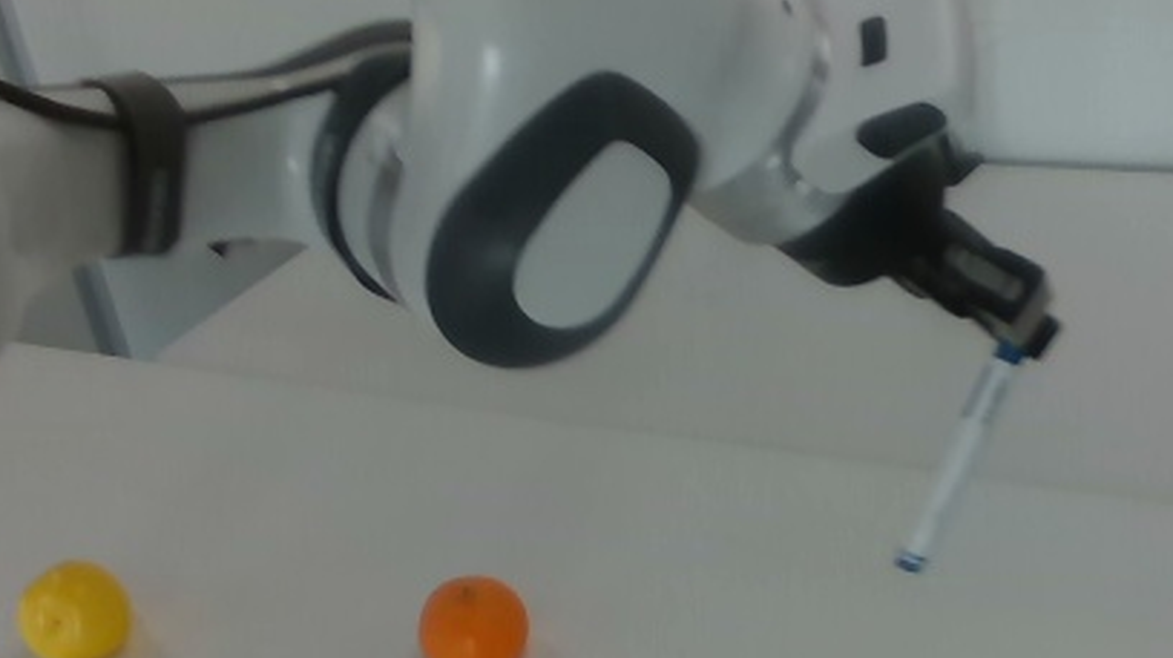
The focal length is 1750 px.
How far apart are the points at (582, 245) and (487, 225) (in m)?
0.034
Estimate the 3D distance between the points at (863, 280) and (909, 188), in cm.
4.4
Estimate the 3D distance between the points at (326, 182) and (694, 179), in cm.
13.8
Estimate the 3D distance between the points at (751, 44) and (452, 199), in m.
0.124
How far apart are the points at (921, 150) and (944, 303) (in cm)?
7.9
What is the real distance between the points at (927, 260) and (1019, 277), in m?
0.039
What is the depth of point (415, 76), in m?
0.599
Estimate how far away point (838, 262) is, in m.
0.712
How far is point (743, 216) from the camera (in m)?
0.675
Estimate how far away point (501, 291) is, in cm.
59.9
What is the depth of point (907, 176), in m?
0.697
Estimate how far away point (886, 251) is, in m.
0.710
